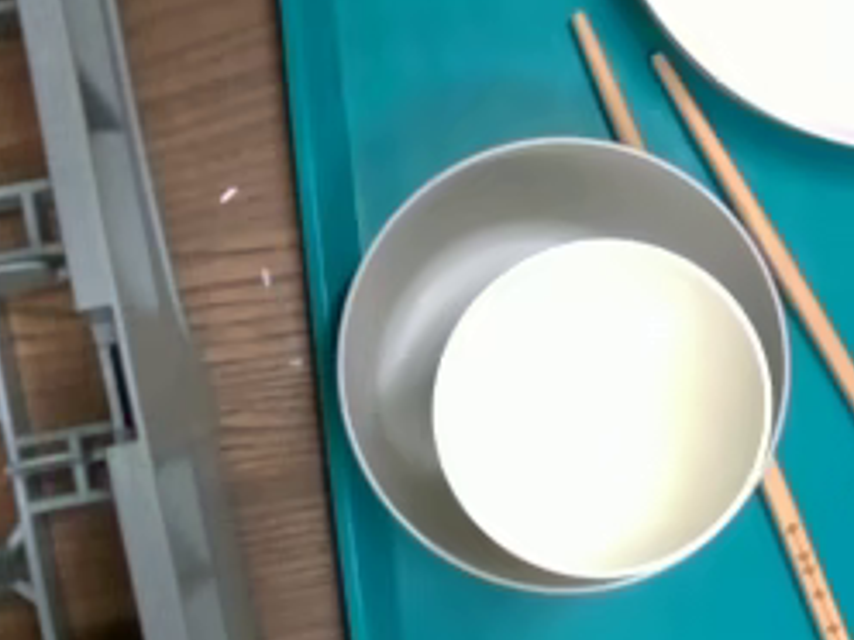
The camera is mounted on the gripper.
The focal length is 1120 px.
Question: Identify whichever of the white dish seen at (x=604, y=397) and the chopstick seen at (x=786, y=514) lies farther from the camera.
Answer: The chopstick.

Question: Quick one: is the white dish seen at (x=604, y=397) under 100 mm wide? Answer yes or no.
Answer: Yes.

